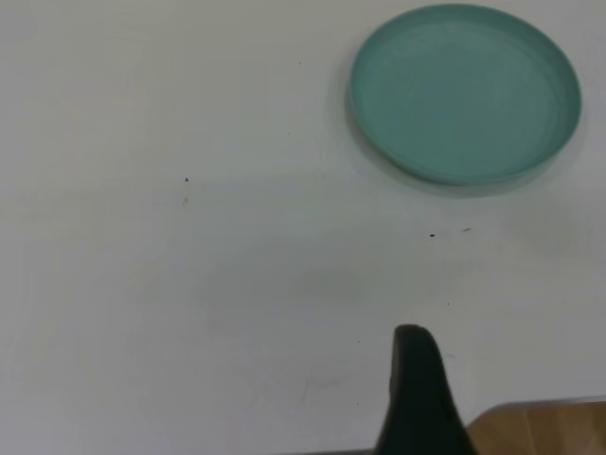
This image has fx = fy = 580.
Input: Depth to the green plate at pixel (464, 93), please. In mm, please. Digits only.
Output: 526
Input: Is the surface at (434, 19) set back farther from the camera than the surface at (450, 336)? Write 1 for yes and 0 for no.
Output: 1
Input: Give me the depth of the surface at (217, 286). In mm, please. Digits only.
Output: 454
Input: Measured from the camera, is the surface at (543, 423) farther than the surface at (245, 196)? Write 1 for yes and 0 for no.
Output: 0
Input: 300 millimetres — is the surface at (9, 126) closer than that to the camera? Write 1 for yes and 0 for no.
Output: 0
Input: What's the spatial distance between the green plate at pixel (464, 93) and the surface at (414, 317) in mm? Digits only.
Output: 217
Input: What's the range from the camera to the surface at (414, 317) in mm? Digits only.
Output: 440
